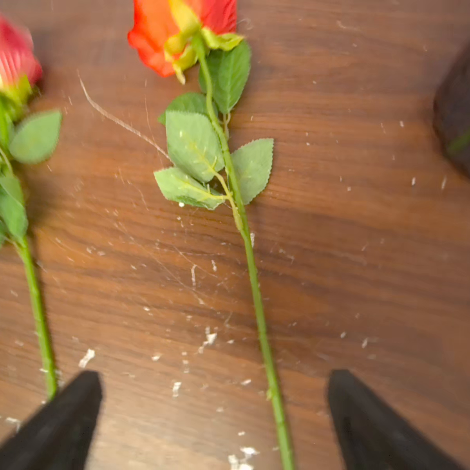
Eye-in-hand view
Report the depth value at the red rose at pixel (181, 24). Round it.
The camera's distance to the red rose at pixel (181, 24) comes out to 19 centimeters.
Does reaching the red rose at pixel (181, 24) mean moving the hand left or right?
With the gripper as reference, the red rose at pixel (181, 24) sits to the left.
If I want the jaws centered on the red rose at pixel (181, 24) vertically in the wrist view, how far up or down do I go? Round it.
Seen from the wrist camera, the red rose at pixel (181, 24) sits off the gripper axis vertically, at 13 centimeters up.
